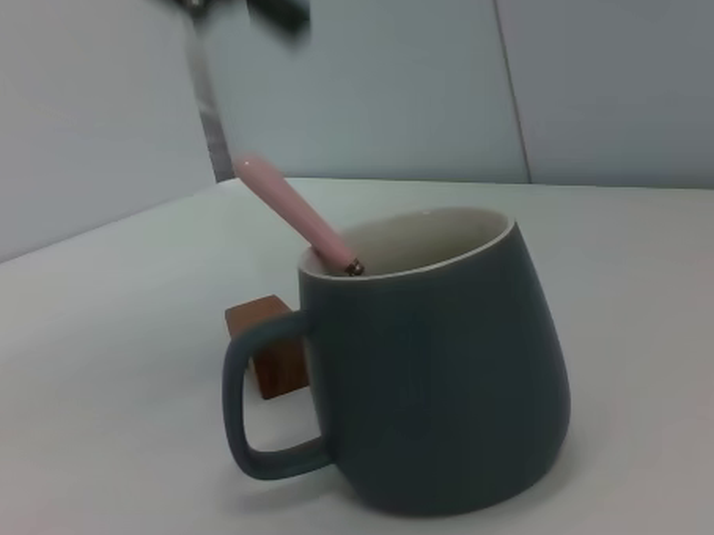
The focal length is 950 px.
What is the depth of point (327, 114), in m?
0.88
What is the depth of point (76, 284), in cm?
75.5
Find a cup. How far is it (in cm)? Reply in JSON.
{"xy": [439, 372], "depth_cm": 30.9}
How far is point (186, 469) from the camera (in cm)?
40.3
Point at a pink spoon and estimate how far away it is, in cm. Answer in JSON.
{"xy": [310, 227], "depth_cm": 35.1}
